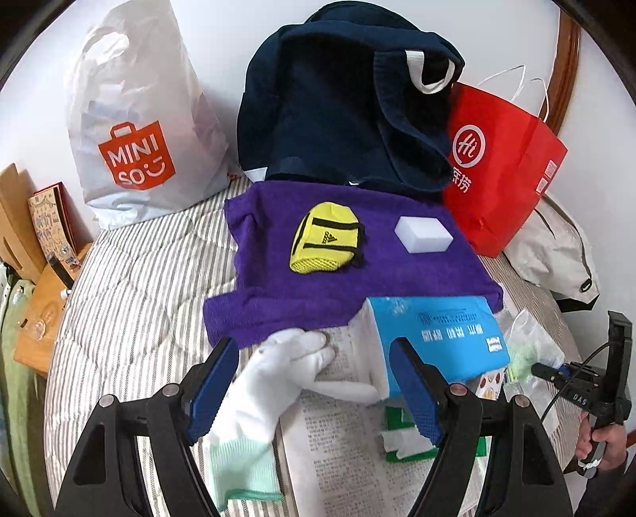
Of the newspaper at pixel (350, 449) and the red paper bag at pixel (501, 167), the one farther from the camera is the red paper bag.
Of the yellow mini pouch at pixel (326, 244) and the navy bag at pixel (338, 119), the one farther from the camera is the navy bag.
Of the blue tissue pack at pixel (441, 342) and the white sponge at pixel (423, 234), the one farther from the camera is the white sponge.
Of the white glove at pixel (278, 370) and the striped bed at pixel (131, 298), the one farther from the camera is the striped bed.
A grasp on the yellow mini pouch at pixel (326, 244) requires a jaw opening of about 8.2 cm.
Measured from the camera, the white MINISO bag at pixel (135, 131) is 17.5 cm away.
